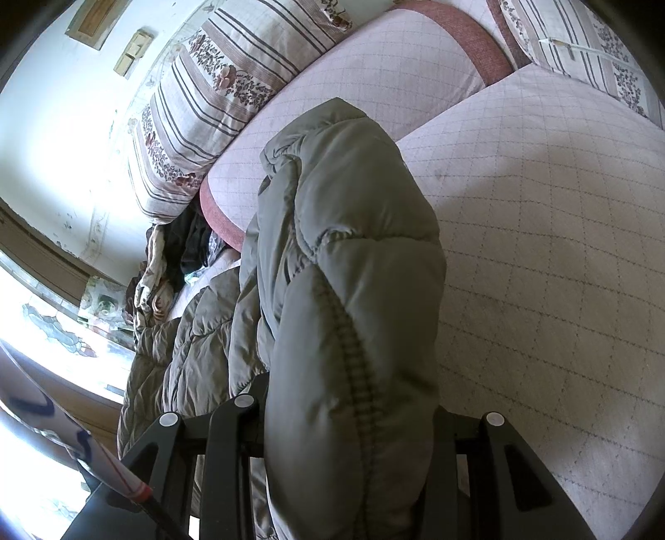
Of pixel [185, 368] and pixel [237, 408], the lower depth value goes to pixel [237, 408].
Of pixel [289, 309] and pixel [459, 172], the one sitting further away is pixel [459, 172].
For pixel [123, 283] versus pixel [152, 416], closer to the camera is pixel [152, 416].
From pixel [417, 158] to pixel [185, 368] it is 42.9 centimetres.
